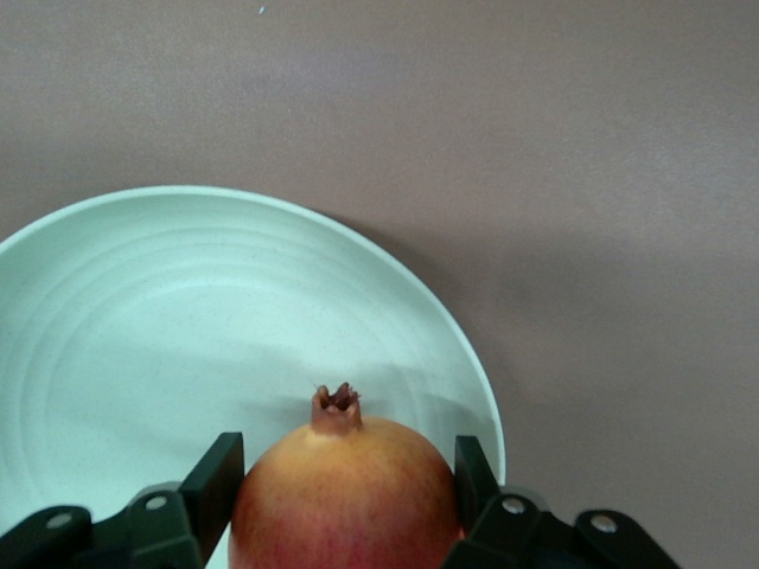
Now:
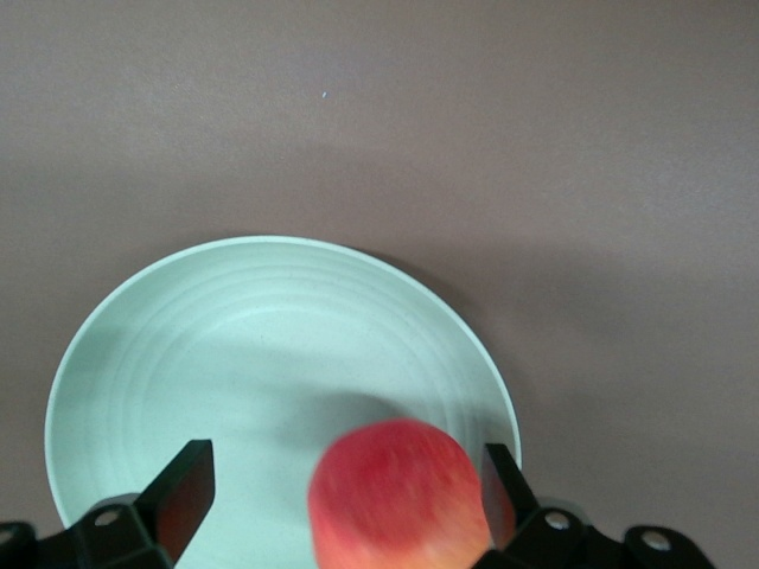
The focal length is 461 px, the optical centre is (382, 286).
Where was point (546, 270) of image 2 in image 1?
[535, 237]
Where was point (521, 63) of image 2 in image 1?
out of view
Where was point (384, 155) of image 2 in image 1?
[340, 93]
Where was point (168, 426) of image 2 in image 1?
[80, 426]
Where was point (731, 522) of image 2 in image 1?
[741, 529]
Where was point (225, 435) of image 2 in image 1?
[151, 436]
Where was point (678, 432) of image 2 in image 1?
[685, 427]
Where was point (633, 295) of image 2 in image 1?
[638, 268]
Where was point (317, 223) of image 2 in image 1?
[258, 177]
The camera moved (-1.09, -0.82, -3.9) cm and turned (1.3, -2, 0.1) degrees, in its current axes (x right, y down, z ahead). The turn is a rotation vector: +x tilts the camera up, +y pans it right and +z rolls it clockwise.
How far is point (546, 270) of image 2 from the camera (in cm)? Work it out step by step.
Same point in image 1: (535, 237)
Lens distortion: small
With the camera's turn undone = (535, 237) rotated by (-1.3, 2, -0.1) degrees = (553, 247)
Shift in y = 247 - 270 = -23 px
Pixels from centre = 247 - 286 = -39 px
Depth = (focal length × move down - pixels from centre × move ahead) / shift = (461 × (-0.82) - (-39) × (-3.9)) / (-23) = (-378.02 - 152.1) / (-23) = -530.12 / (-23) = 23.0 cm
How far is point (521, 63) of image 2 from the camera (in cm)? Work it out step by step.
Same point in image 1: out of view, so can't triangulate
Estimated depth ≈ 20.5 cm
